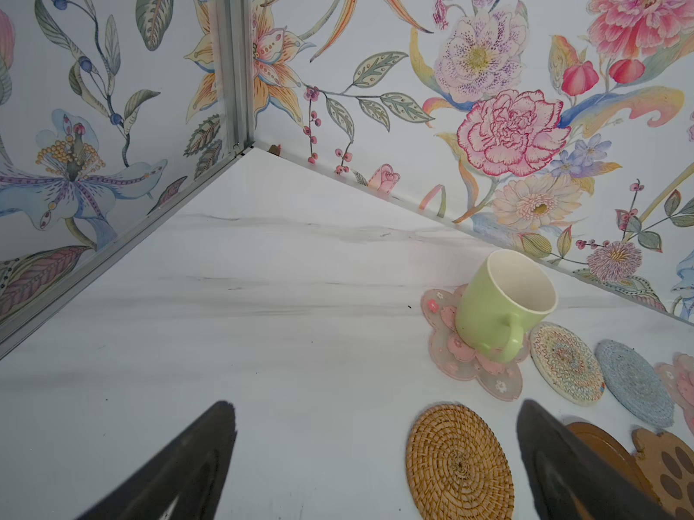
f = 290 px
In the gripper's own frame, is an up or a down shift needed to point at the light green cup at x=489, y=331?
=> down
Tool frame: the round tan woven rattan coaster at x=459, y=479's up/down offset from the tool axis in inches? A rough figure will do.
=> 8 down
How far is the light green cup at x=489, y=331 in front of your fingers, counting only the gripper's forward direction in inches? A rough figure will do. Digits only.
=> 8
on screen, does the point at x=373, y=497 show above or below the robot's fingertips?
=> Below
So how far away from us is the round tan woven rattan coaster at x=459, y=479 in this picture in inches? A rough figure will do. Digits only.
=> 11
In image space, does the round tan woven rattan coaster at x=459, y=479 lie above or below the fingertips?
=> Below
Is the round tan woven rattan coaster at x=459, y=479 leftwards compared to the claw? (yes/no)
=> No
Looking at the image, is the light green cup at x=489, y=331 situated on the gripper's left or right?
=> right
